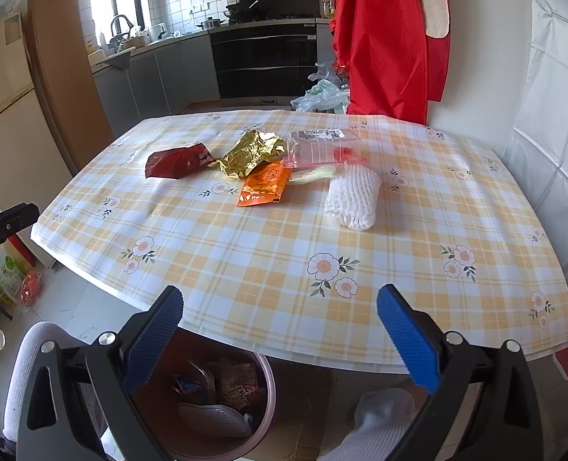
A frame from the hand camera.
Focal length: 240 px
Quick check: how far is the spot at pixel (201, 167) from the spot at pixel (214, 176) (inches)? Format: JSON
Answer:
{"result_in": 2.0}
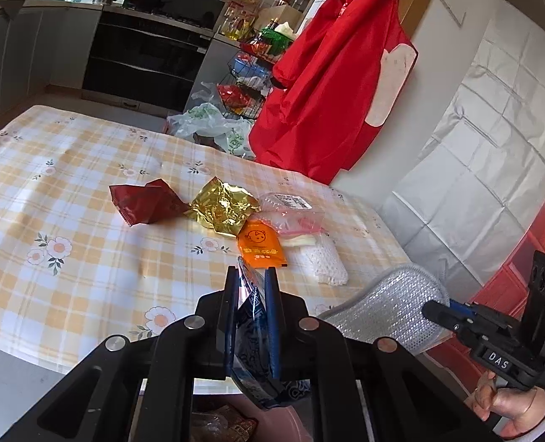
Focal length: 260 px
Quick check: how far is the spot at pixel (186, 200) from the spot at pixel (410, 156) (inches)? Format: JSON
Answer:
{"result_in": 32.8}
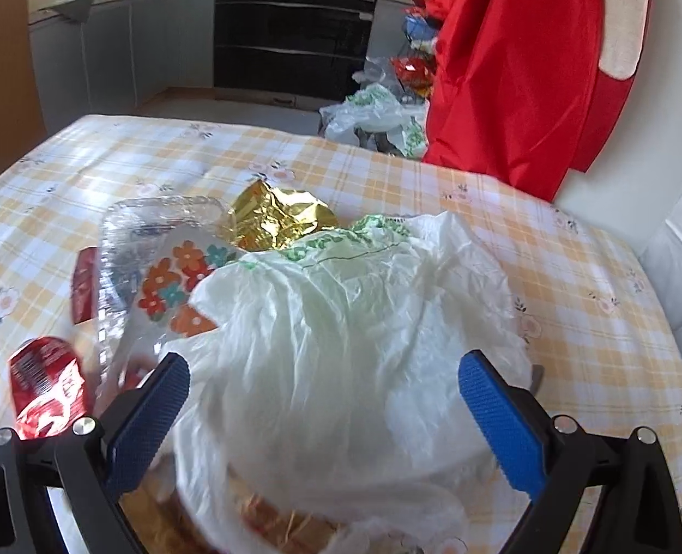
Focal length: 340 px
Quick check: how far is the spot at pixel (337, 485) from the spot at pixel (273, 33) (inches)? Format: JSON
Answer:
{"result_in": 77.2}
